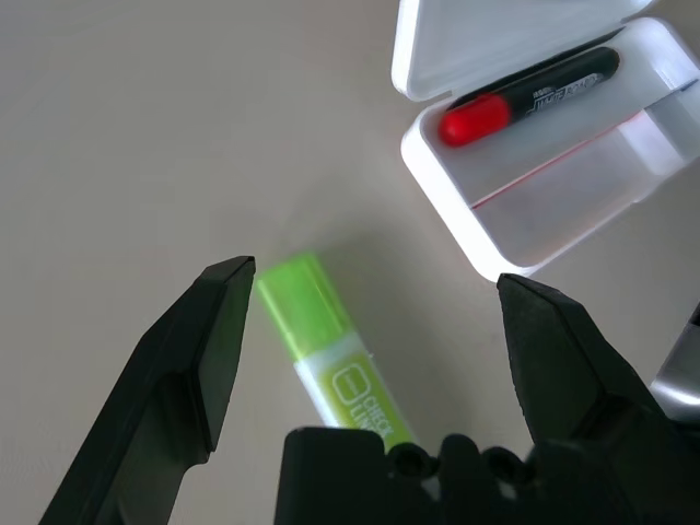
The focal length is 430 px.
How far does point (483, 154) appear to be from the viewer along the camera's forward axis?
207mm

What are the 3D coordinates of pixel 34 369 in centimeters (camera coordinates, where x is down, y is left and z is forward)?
(3.4, 10.1, 13.9)

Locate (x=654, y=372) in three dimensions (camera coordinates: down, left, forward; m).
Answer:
(0.050, -0.141, 0.198)

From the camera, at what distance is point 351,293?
0.17 metres

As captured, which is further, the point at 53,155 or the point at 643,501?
the point at 53,155

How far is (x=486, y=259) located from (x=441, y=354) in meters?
0.04

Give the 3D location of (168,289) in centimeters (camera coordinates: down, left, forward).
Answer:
(0.9, 6.5, 15.7)

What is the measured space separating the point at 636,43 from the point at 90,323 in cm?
32.5

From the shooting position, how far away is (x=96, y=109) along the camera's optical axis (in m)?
0.17

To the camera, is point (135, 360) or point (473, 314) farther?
point (473, 314)

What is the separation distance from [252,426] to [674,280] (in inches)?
8.51

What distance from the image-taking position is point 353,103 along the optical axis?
0.666 ft

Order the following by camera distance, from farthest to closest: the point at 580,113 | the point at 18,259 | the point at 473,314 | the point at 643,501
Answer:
the point at 580,113 → the point at 473,314 → the point at 18,259 → the point at 643,501

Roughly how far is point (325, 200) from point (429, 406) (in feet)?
0.31

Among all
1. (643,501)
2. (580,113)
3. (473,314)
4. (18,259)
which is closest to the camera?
(643,501)

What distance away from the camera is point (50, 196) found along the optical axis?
0.515ft

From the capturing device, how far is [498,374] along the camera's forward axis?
0.18 meters

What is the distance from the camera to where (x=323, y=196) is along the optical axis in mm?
185

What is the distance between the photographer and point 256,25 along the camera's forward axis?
0.20 m

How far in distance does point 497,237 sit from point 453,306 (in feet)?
0.14

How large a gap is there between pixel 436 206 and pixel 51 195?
150 mm

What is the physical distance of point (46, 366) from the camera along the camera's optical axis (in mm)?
140
